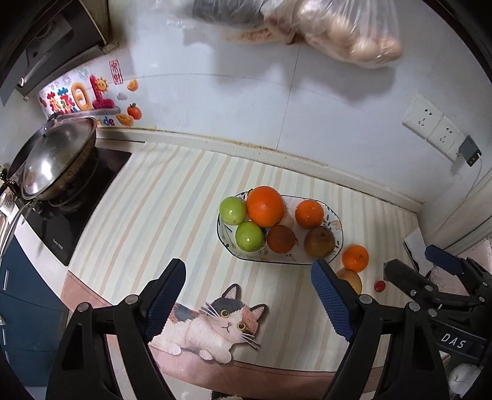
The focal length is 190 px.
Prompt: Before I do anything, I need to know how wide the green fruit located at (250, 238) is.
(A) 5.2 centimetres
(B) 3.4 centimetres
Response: (A) 5.2 centimetres

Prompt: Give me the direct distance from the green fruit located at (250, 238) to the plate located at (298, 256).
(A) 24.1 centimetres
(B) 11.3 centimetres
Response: (B) 11.3 centimetres

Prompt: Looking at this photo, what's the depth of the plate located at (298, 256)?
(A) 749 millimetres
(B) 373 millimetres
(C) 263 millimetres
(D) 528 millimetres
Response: (B) 373 millimetres

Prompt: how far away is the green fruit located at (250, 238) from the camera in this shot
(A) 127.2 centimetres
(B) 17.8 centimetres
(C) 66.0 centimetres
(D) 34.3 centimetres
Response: (D) 34.3 centimetres

